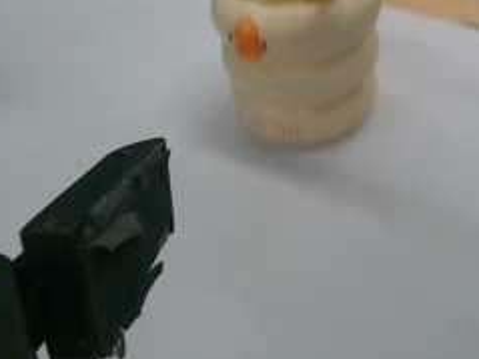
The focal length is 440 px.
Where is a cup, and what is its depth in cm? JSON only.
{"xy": [297, 43], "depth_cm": 23.0}
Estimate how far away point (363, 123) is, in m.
0.303
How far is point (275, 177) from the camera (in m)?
0.275
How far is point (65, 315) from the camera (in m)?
0.067
